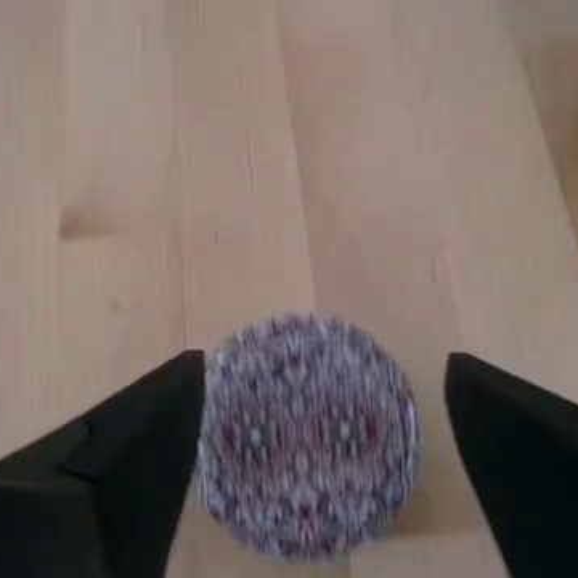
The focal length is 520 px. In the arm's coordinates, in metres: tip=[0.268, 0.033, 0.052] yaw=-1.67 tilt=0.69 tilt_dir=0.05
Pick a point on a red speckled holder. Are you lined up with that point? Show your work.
Red speckled holder: pixel (309, 434)
Going straight down, the gripper lands at: (335, 387)
Offset right in the picture ≈ -0.006 m
Offset up in the picture ≈ -0.011 m
Picture right, in the arm's axes = (cos(yaw), sin(yaw)) = (cos(-1.67), sin(-1.67)) = (-0.099, -0.995)
Picture up, in the arm's axes = (-sin(yaw), cos(yaw)) = (0.995, -0.099)
Move = offset right × picture right + offset up × picture up = -0.006 × (-0.099, -0.995) + (-0.011) × (0.995, -0.099) = (-0.010, 0.007) m
New position = tip + move = (0.268, 0.033) + (-0.010, 0.007) = (0.258, 0.040) m
Length of the move = √((-0.010)² + 0.007²) = 0.012 m
Lined up (within 0.02 m)? 0.012 < 0.02, so yes
